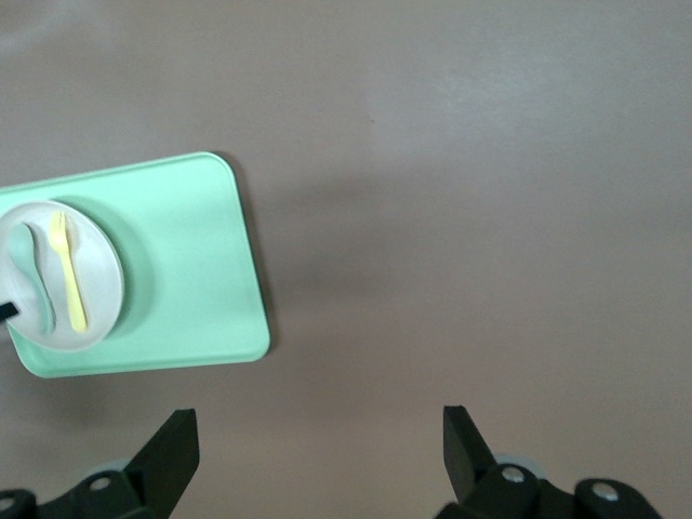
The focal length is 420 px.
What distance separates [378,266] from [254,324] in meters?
0.18

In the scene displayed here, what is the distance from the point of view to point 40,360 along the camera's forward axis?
0.60 meters

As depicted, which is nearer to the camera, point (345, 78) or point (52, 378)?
point (345, 78)

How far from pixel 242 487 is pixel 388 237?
0.43 m

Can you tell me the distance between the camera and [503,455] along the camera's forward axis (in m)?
0.54

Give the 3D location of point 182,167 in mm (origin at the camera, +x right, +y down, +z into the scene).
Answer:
(-196, -111, 492)

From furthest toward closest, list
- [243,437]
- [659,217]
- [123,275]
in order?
[243,437], [123,275], [659,217]

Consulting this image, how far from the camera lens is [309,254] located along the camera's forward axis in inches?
19.76

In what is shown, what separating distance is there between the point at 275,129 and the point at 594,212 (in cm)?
35.8

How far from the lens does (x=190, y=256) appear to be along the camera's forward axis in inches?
20.51

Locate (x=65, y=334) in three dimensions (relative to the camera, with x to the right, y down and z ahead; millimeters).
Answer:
(-385, 100, 564)

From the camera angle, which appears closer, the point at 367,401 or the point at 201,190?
the point at 201,190

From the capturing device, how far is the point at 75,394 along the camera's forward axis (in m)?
0.61

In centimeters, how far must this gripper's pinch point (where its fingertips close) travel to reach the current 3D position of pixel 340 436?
43.9

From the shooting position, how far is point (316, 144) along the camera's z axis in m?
0.47

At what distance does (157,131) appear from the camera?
488mm

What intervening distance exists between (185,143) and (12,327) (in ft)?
1.18

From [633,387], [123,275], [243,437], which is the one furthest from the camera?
[243,437]

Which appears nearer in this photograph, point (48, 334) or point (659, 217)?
point (659, 217)

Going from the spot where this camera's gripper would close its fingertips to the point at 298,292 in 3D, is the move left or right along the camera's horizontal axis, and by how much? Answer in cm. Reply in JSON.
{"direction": "left", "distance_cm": 5.0}

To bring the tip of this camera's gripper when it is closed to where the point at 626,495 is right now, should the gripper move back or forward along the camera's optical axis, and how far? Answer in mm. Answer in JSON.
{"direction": "back", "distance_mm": 71}

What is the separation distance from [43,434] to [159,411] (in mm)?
211

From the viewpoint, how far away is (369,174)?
467mm

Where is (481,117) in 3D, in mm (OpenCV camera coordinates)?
(139, -150, 434)

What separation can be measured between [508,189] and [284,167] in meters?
0.25

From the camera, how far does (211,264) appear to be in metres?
0.52

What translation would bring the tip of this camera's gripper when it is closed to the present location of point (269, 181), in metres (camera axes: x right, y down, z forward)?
(-0.081, -0.153, 0.321)
